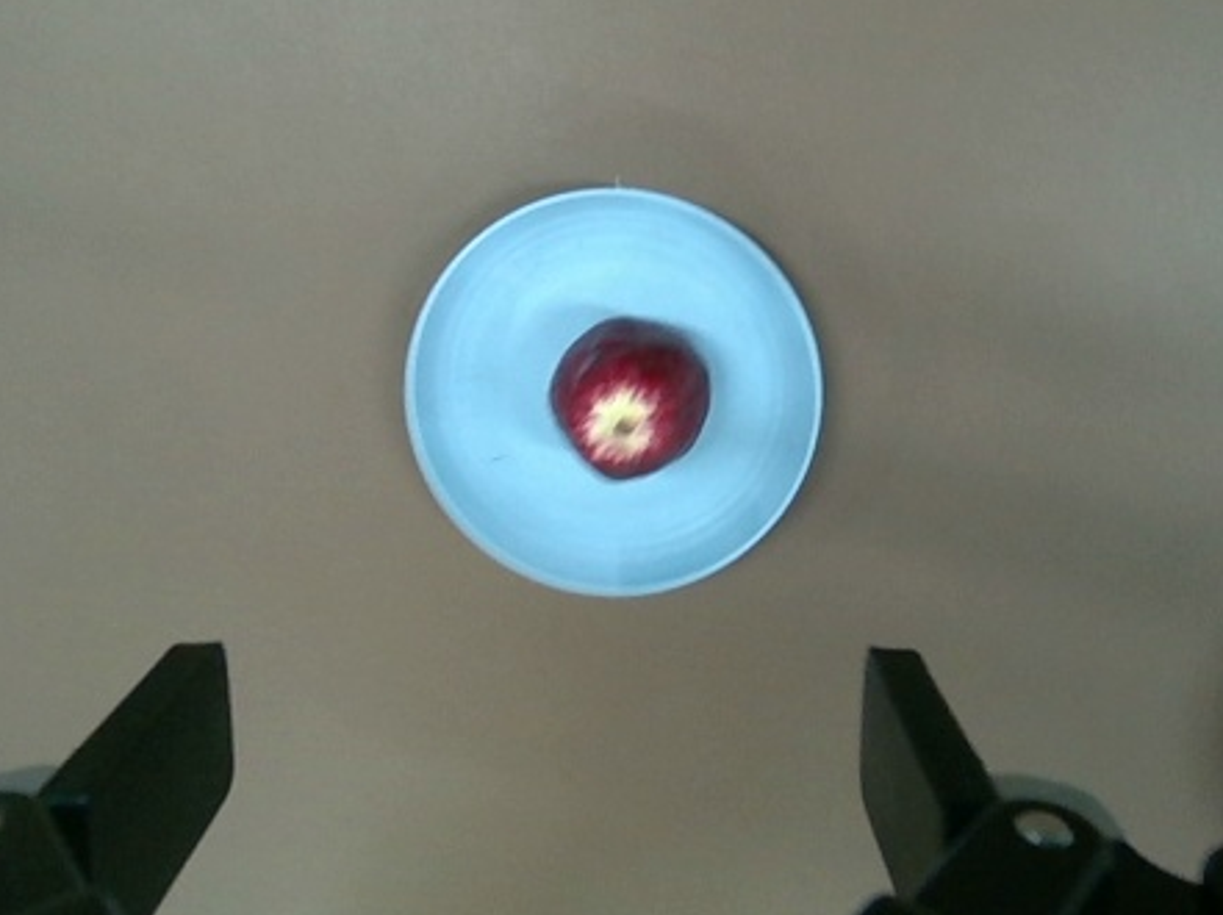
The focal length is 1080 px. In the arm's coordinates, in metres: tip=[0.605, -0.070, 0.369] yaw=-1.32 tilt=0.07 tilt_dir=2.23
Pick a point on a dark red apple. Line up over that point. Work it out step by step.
Dark red apple: at (633, 384)
Spot straight below the gripper: (636, 371)
Gap right in the image ≈ -0.001 m
Gap up in the image ≈ -0.005 m
Image right, in the arm's axes = (cos(yaw), sin(yaw)) = (cos(-1.32), sin(-1.32)) = (0.248, -0.969)
Image up, in the arm's axes = (-sin(yaw), cos(yaw)) = (0.969, 0.248)
Move = gap right · image right + gap up · image up = -0.001 · (0.248, -0.969) + (-0.005) · (0.969, 0.248) = (-0.005, 0.000) m
Goal = tip + move = (0.605, -0.070) + (-0.005, 0.000) = (0.600, -0.070) m
Length of the move = √((-0.005)² + 0.000²) = 0.005 m
Lined up before the move (within 0.02 m)? 0.005 < 0.02, so yes
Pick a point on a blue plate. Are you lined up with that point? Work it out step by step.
Blue plate: at (578, 259)
Spot straight below the gripper: (636, 371)
Gap right in the image ≈ -0.031 m
Gap up in the image ≈ 0.043 m
Image right, in the arm's axes = (cos(yaw), sin(yaw)) = (cos(-1.32), sin(-1.32)) = (0.248, -0.969)
Image up, in the arm's axes = (-sin(yaw), cos(yaw)) = (0.969, 0.248)
Move = gap right · image right + gap up · image up = -0.031 · (0.248, -0.969) + 0.043 · (0.969, 0.248) = (0.034, 0.041) m
Goal = tip + move = (0.605, -0.070) + (0.034, 0.041) = (0.639, -0.029) m
Length of the move = √(0.034² + 0.041²) = 0.053 m
Lined up (within 0.02 m)? 0.053 ≥ 0.02, so no
